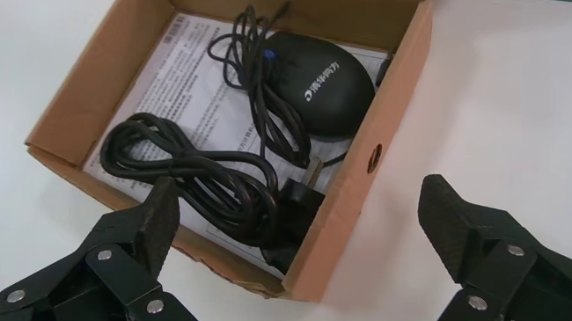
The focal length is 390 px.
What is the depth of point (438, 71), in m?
0.240
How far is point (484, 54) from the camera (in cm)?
23.2
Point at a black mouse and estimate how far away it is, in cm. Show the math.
Position in the image: (320, 81)
Edges: (290, 104), (350, 54)
Size in the image = √((350 - 290)² + (104 - 54)²) = 78 px
Physical size ≈ 4.8 cm
Distance = focal length × physical size / size in the image = 390 × 4.8 / 78 = 24.0 cm
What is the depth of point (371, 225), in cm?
22.7
